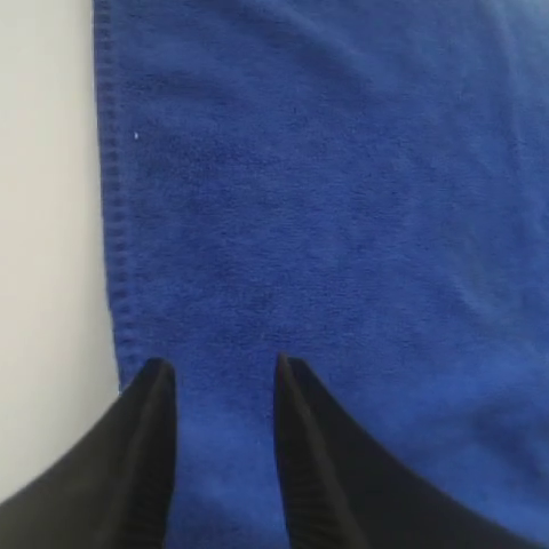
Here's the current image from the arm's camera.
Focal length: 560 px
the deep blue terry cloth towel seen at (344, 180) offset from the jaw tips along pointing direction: 109mm.
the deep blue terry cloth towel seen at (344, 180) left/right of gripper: Right.
